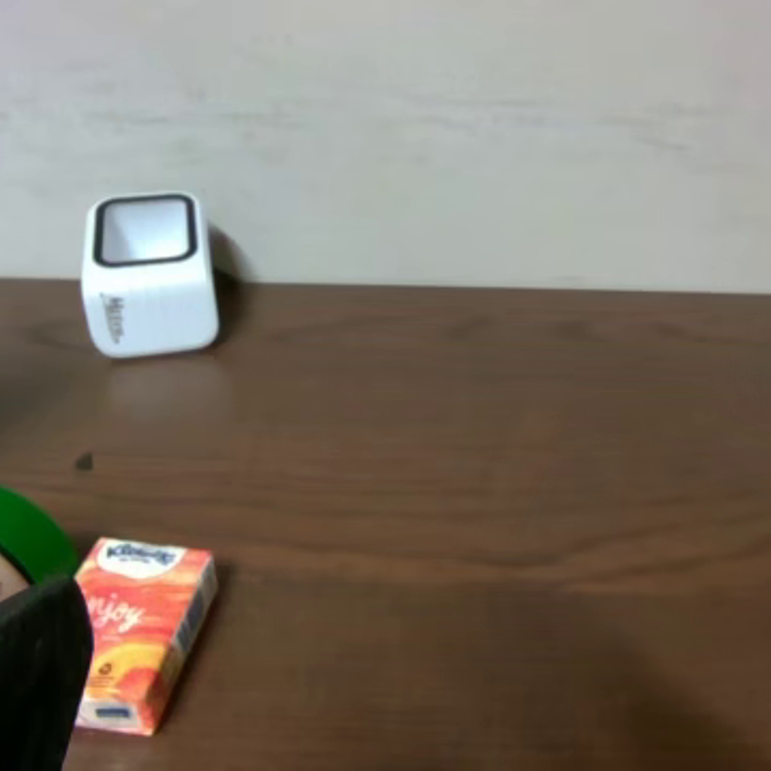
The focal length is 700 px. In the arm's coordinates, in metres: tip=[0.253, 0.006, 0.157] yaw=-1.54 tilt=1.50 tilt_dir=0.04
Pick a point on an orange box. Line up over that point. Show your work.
Orange box: at (148, 585)
Going straight down, the gripper lands: below the picture
Offset right in the picture ≈ -0.118 m
Offset up in the picture ≈ 0.138 m
Picture right, in the arm's axes = (cos(yaw), sin(yaw)) = (cos(-1.54), sin(-1.54)) = (0.031, -1.000)
Picture up, in the arm's axes = (-sin(yaw), cos(yaw)) = (1.000, 0.031)
Move = offset right × picture right + offset up × picture up = -0.118 × (0.031, -1.000) + 0.138 × (1.000, 0.031) = (0.134, 0.122) m
Target = tip + move = (0.253, 0.006) + (0.134, 0.122) = (0.387, 0.128) m
Length of the move = √(0.134² + 0.122²) = 0.181 m
Lined up to begin with (within 0.02 m)? 0.181 ≥ 0.02, so no
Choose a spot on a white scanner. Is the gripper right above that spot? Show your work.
White scanner: at (148, 266)
Going straight down, the gripper lands: below the picture
Offset right in the picture ≈ -0.201 m
Offset up in the picture ≈ 0.392 m
Picture right, in the arm's axes = (cos(yaw), sin(yaw)) = (cos(-1.54), sin(-1.54)) = (0.031, -1.000)
Picture up, in the arm's axes = (-sin(yaw), cos(yaw)) = (1.000, 0.031)
Move = offset right × picture right + offset up × picture up = -0.201 × (0.031, -1.000) + 0.392 × (1.000, 0.031) = (0.386, 0.213) m
Target = tip + move = (0.253, 0.006) + (0.386, 0.213) = (0.639, 0.219) m
Length of the move = √(0.386² + 0.213²) = 0.441 m
Lined up (within 0.02 m)? 0.441 ≥ 0.02, so no
